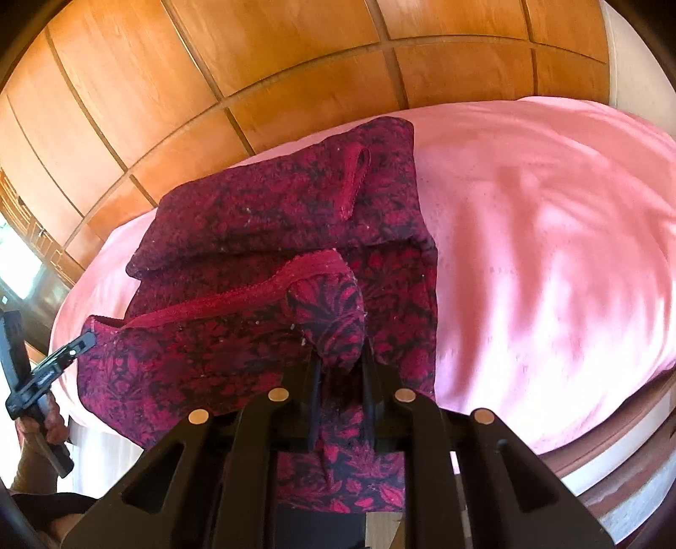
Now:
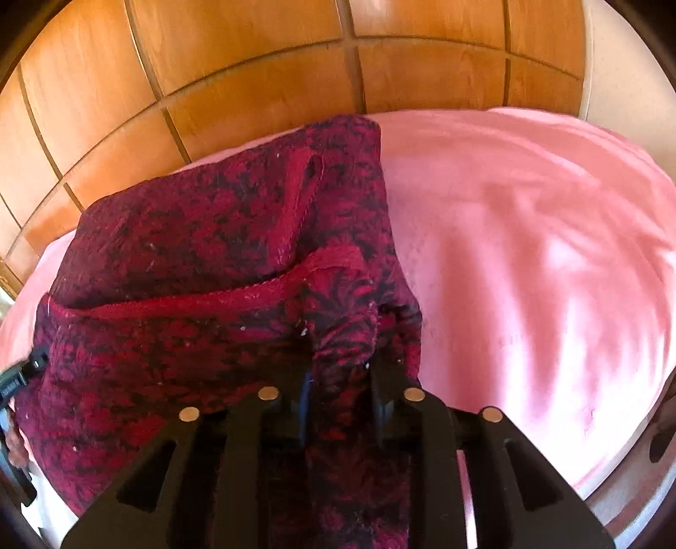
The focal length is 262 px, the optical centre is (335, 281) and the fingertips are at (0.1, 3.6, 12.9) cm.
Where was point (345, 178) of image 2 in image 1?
[385, 163]
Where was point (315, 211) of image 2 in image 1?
[365, 185]
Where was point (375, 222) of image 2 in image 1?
[406, 190]
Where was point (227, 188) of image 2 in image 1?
[302, 172]
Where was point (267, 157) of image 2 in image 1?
[330, 150]
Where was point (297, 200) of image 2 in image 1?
[353, 179]
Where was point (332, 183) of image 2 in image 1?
[376, 167]
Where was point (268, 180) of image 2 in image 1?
[332, 165]
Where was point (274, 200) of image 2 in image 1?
[337, 179]
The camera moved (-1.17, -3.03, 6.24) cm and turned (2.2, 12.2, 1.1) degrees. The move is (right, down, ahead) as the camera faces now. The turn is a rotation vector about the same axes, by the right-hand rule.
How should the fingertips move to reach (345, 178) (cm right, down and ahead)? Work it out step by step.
Same point in image 1: (385, 163)
Lens distortion: too large to triangulate
Depth ≈ 15.3 cm
Right of the camera ≈ 0.6 cm
Down from the camera ≈ -6.4 cm
From the fingertips = (right, down, depth) - fingertips = (0.6, -6.4, 15.3) - (0.1, 3.6, 12.9) = (0.5, -10.0, 2.4) cm
Between the fingers? no
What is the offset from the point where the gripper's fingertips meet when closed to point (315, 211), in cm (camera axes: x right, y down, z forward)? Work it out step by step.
Same point in image 1: (365, 185)
Lens distortion: too large to triangulate
Depth ≈ 13.9 cm
Right of the camera ≈ -1.1 cm
Down from the camera ≈ -3.9 cm
From the fingertips = (right, down, depth) - fingertips = (-1.1, -3.9, 13.9) - (0.1, 3.6, 12.9) = (-1.2, -7.5, 1.0) cm
Between the fingers? no
